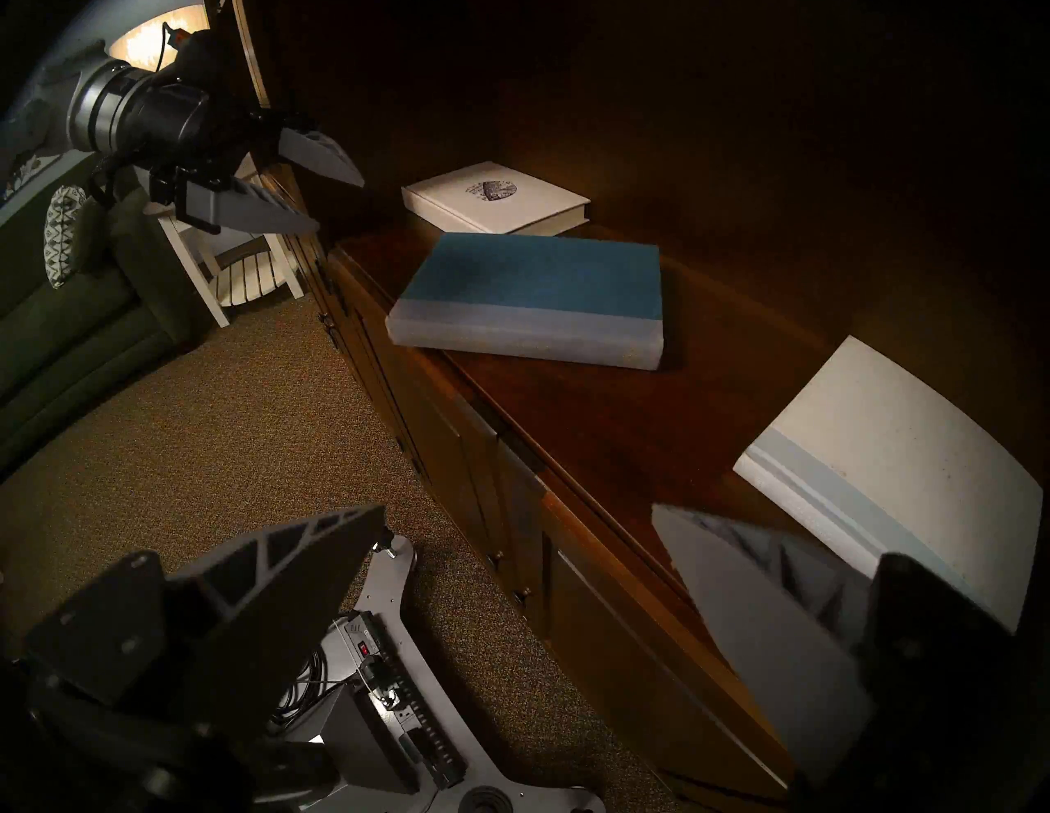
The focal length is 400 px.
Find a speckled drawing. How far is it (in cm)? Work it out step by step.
Position in the image: (490, 190)
Edges: (466, 190), (516, 190)
Apparent size = 516 − 466 = 50 px
Physical size ≈ 7.1 cm
Depth = focal length × physical size / apparent size = 400 × 7.1 / 50 = 56.8 cm
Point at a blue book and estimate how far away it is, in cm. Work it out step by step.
Position in the image: (508, 294)
Edges: (409, 283), (661, 308)
Apparent size = √((661 − 409)² + (308 − 283)²) = 253 px
Physical size ≈ 23.8 cm
Depth = focal length × physical size / apparent size = 400 × 23.8 / 253 = 37.6 cm
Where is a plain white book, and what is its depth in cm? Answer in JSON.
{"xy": [869, 458], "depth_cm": 24.0}
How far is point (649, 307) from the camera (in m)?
0.34
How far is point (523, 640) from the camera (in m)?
0.87
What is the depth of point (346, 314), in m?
0.64
